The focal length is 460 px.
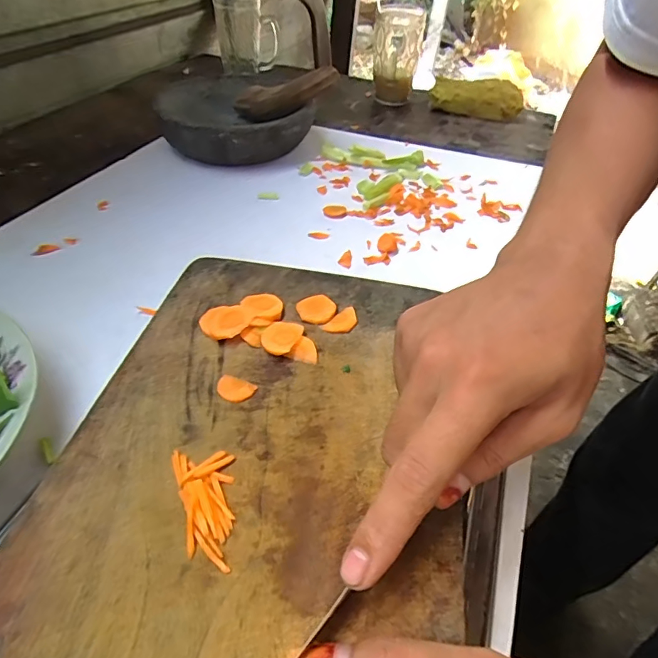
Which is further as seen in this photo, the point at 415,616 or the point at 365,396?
the point at 365,396

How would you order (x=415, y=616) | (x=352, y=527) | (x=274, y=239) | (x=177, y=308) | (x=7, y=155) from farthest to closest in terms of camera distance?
(x=7, y=155) > (x=274, y=239) > (x=177, y=308) > (x=352, y=527) > (x=415, y=616)

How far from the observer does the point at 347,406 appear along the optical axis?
253mm

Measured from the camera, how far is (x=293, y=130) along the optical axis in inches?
22.89

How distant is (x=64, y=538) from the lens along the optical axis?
19.8 centimetres

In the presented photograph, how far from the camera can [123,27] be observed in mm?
816

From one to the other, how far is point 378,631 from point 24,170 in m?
0.63

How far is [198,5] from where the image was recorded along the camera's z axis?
1.01 meters

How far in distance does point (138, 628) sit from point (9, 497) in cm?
14.2

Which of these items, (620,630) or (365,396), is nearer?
(365,396)

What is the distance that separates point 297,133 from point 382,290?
361mm

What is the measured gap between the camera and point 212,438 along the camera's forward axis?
236 millimetres

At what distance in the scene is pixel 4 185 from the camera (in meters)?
0.54

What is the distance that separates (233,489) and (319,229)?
334 millimetres

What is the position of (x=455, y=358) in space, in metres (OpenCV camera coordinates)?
(0.051, 0.012, 0.185)

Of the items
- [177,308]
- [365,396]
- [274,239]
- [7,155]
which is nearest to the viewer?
[365,396]

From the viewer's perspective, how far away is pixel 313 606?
0.605 ft

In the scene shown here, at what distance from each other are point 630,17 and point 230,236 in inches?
14.03

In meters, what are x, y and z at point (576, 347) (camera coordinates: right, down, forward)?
(0.103, 0.008, 0.192)

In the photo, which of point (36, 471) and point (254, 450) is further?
point (36, 471)

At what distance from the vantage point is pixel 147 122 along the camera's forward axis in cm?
70.7

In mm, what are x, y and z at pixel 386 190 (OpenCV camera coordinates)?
(69, -166, 553)

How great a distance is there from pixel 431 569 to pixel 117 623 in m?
0.13
